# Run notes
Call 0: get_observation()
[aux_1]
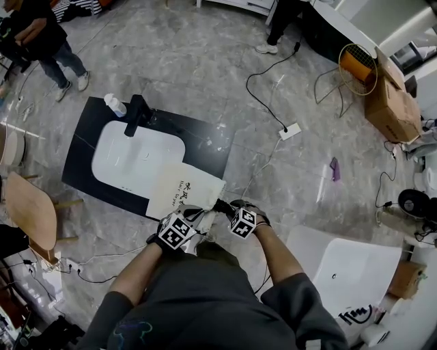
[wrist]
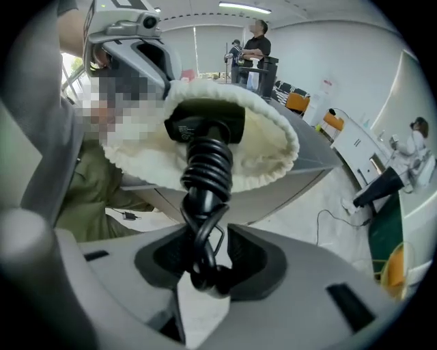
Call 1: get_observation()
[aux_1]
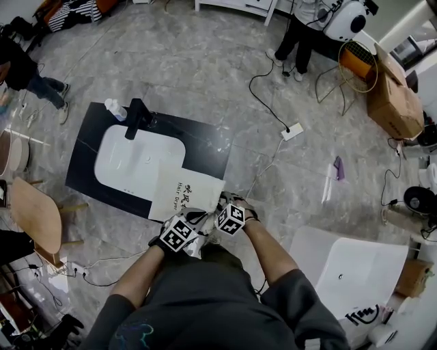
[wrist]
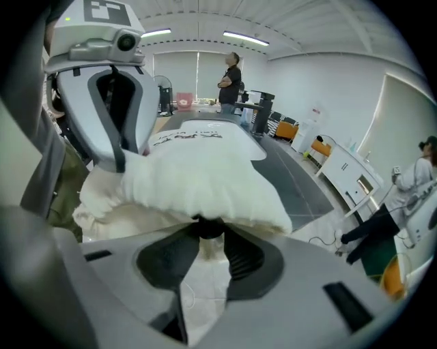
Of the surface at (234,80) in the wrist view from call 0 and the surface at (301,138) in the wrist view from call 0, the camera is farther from the surface at (234,80) in the wrist view from call 0.
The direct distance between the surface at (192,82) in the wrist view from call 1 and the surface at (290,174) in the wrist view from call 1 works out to 461.5cm.
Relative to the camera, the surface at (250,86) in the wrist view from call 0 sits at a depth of 42.3cm.
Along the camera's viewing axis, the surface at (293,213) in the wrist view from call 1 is 15.6cm out.
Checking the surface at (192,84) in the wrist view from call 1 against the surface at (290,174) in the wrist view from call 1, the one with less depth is the surface at (290,174) in the wrist view from call 1.
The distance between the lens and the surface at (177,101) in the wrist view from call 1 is 327.2cm.
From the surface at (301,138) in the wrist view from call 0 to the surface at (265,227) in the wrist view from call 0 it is 79.7cm.
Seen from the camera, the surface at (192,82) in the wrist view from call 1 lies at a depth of 307.9cm.
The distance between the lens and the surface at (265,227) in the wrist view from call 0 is 74.9cm.
